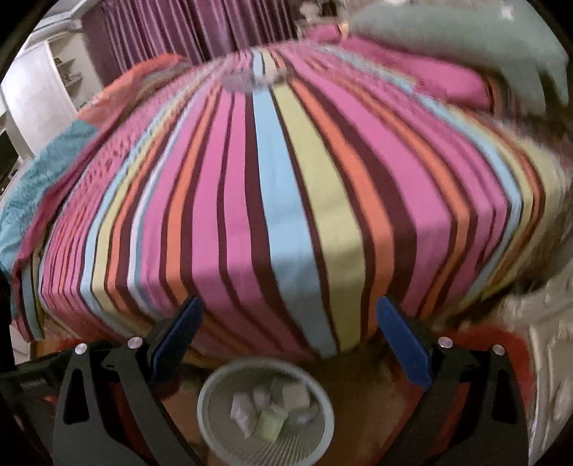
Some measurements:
<question>please estimate depth for the spot at pixel (452, 313)
(in centimeters) No need to be exact. Answer in a sentence.</question>
<answer>I'd estimate 30 centimeters.</answer>
<question>How far from the camera would you say the spot at pixel (297, 62) is? (in centimeters) No need to be exact. Answer in a sentence.</question>
<answer>The camera is 48 centimeters from the spot at pixel (297, 62).</answer>
<question>Depth estimate for the spot at pixel (423, 185), please. (in centimeters) No need to be exact. Answer in a sentence.</question>
<answer>That's 16 centimeters.</answer>
